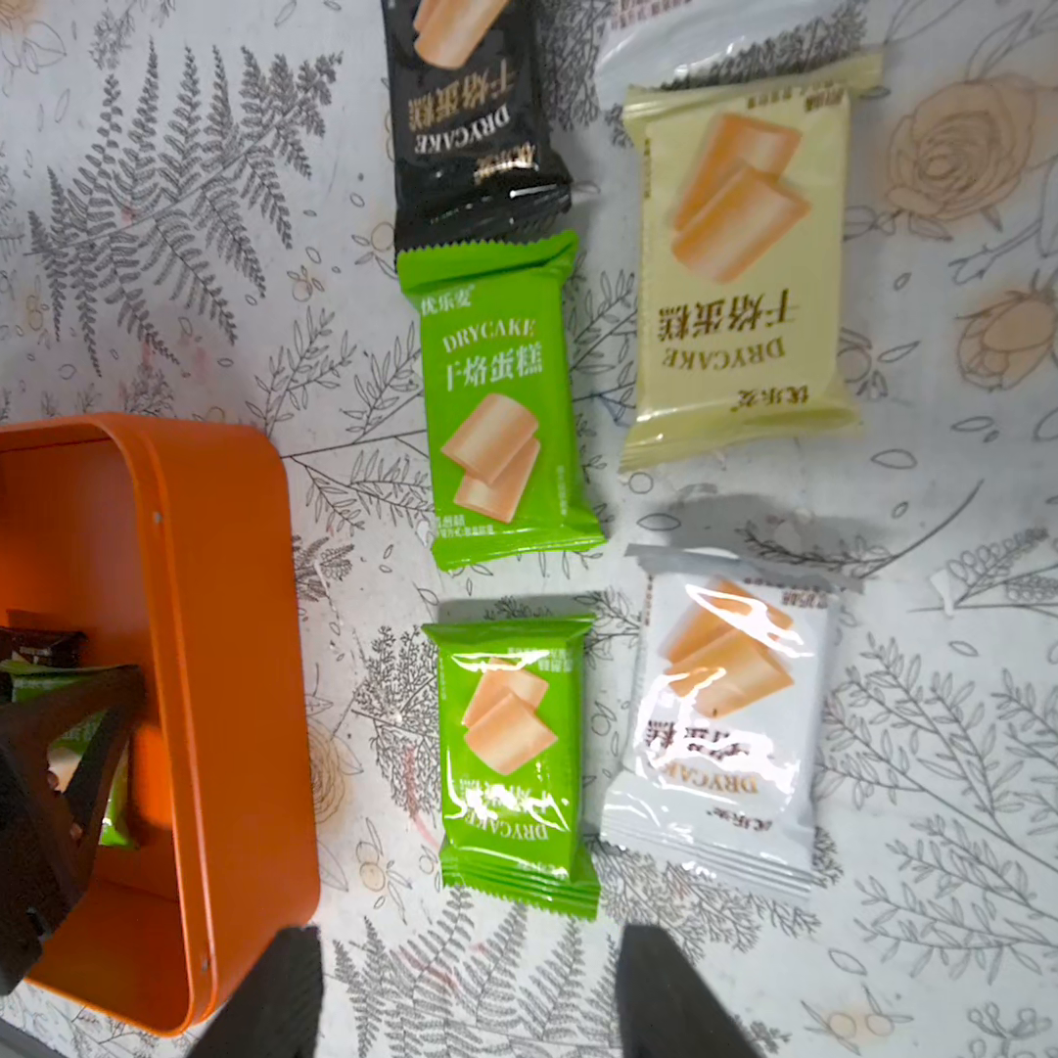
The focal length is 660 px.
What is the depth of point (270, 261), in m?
0.221
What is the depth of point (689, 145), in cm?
15.1
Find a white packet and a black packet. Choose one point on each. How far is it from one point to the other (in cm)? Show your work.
White packet: pixel (709, 793), depth ≈ 17.1 cm
Black packet: pixel (481, 177), depth ≈ 17.1 cm
Offset in the image plane ≈ 16.1 cm
Depth offset = 17.1 − 17.1 = 0.0 cm
Straight-line distance = √(offset in the image plane² + depth offset²) = √(16.1² + 0.0²) = 16.1 cm
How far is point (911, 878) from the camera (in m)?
0.165
